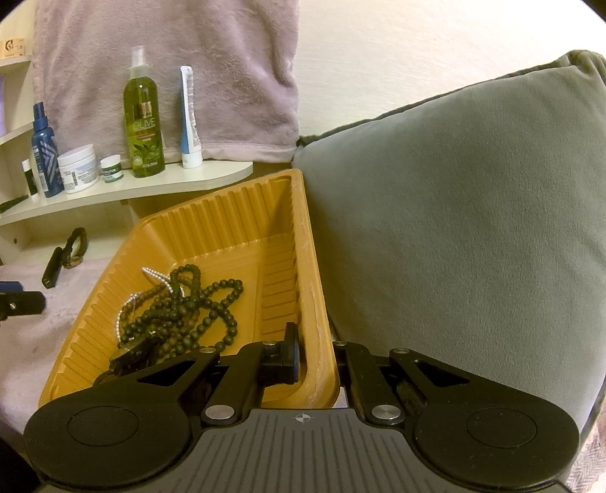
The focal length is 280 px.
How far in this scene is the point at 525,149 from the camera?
0.113 metres

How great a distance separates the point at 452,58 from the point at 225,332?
20.50 inches

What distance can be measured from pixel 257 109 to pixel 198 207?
6.02 inches

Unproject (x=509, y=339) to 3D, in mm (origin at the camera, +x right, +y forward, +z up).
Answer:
(118, 126, -44)

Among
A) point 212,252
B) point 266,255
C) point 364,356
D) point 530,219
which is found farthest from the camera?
point 212,252

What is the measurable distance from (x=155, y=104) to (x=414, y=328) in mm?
369

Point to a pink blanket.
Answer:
[26, 334]

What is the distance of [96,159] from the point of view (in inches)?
12.66

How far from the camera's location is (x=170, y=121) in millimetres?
316

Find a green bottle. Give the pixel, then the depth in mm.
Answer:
(143, 129), 283 mm

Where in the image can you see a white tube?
(189,120)

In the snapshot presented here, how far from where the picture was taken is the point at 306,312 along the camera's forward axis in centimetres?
11.7

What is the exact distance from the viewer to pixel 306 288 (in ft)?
0.424

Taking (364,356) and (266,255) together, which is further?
(266,255)

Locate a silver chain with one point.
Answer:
(155,274)

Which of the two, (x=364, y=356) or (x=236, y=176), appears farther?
(x=236, y=176)

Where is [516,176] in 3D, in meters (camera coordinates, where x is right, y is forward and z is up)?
(0.119, 0.119, 0.048)

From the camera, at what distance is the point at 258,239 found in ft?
1.051

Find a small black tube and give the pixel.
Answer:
[52, 268]

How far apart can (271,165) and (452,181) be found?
0.286m

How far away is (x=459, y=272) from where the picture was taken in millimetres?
149

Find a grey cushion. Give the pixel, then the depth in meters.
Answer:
(454, 208), 0.151 meters

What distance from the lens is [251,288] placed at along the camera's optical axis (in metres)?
0.258
